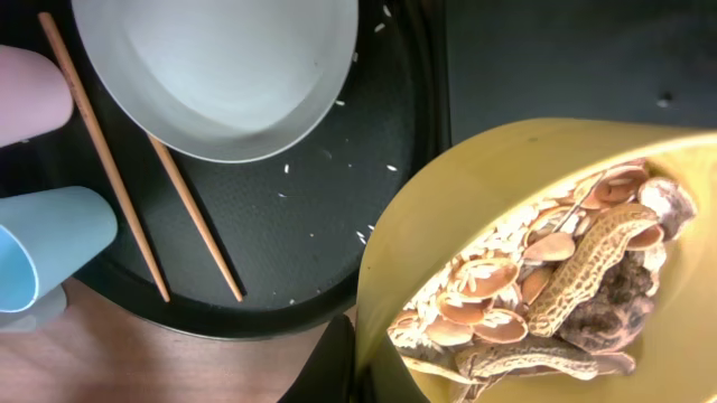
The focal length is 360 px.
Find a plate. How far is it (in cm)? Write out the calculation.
Location: (222, 71)
Edge pixels: (102, 81), (343, 81)
Size in the image = 343 - 102 = 241 px
True size ≈ 16.9 cm
Depth = focal length × true size / size in the image = 360 × 16.9 / 241 = 25.2 cm
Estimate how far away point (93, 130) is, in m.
0.282
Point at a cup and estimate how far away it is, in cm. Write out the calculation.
Location: (36, 96)
Edge pixels: (36, 53), (36, 134)
Size in the image = 134 - 53 = 81 px
True size ≈ 5.7 cm
Depth = focal length × true size / size in the image = 360 × 5.7 / 81 = 25.3 cm
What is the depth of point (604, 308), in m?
0.110
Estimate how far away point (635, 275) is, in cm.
10.9
